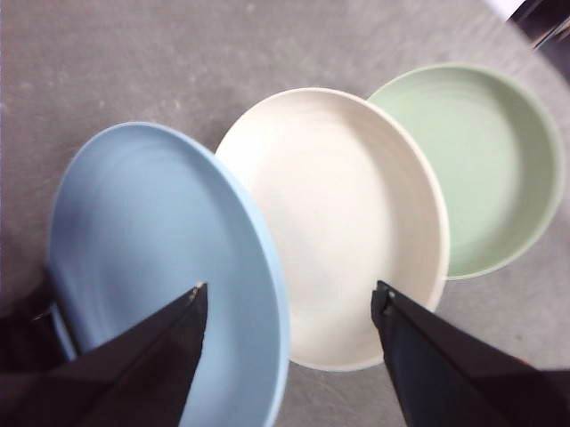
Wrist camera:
* **tool tip to the blue plate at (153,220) along axis:** 4.7 inches
* **the blue plate lateral displacement from the jaws:** 3.4 inches left
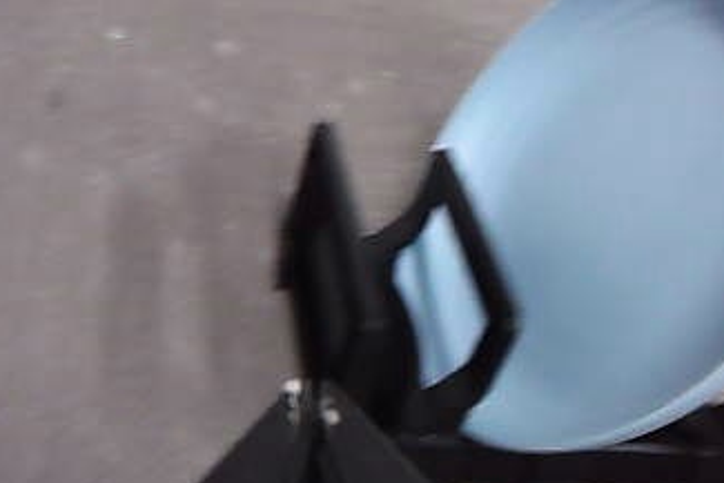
* **tool tip to the blue plate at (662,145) along axis:** 9.9 inches
* **the blue plate lateral displacement from the jaws:** 5.2 inches right
